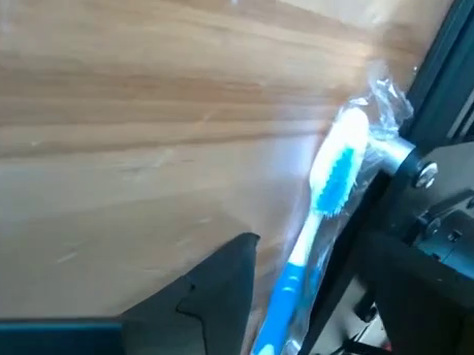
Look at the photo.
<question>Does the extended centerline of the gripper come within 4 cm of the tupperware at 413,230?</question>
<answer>Not visible.</answer>
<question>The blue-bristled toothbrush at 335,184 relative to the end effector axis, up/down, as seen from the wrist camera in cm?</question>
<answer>1.7 up</answer>
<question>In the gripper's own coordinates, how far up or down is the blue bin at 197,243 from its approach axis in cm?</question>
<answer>No blue bin in this image.</answer>
